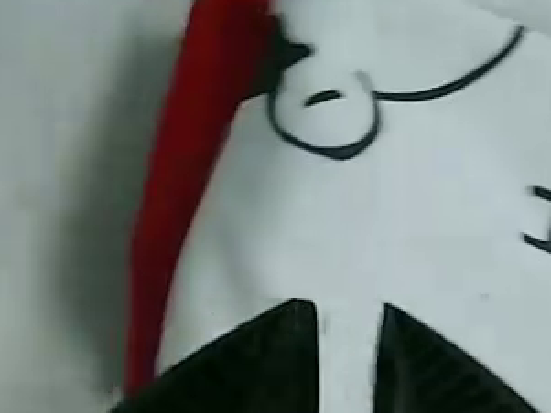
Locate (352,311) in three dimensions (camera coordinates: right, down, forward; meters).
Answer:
(0.019, 0.026, 0.203)

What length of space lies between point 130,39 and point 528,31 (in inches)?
5.10

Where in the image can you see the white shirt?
[495, 265]

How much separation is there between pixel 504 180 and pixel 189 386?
12.5 cm

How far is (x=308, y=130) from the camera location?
19.7 cm

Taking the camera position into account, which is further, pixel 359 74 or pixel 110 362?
pixel 110 362

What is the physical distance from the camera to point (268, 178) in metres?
0.20

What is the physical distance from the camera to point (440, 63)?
207 millimetres

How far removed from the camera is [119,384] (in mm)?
269

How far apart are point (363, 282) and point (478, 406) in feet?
0.32

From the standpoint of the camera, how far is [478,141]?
8.21 inches

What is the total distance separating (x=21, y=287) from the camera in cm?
26.8

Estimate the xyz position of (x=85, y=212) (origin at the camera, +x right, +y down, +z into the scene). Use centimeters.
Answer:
(-6.0, 0.2, 27.1)

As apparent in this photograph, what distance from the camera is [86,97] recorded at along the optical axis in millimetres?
273

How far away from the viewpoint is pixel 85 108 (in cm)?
27.3

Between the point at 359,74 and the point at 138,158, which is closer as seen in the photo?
the point at 359,74

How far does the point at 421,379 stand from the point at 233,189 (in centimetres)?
9.6
